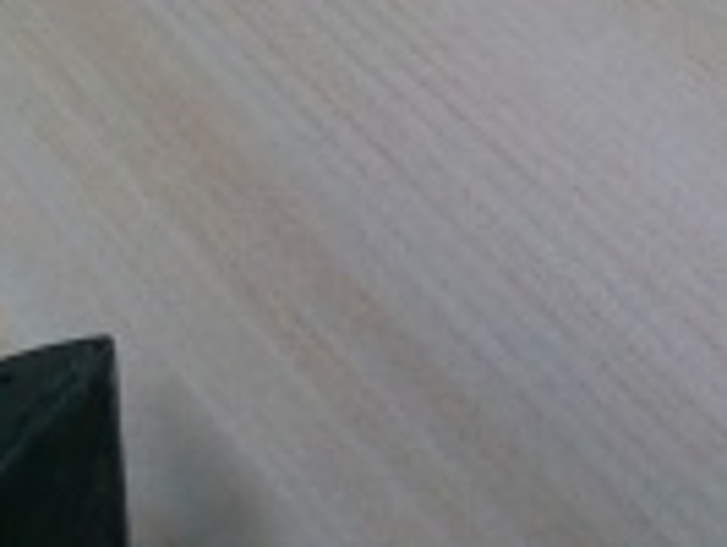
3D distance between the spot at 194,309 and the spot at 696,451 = 5.0 cm
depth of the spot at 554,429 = 10.8 cm
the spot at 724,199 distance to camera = 12.0 cm
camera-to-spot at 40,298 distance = 12.0 cm
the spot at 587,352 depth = 11.2 cm
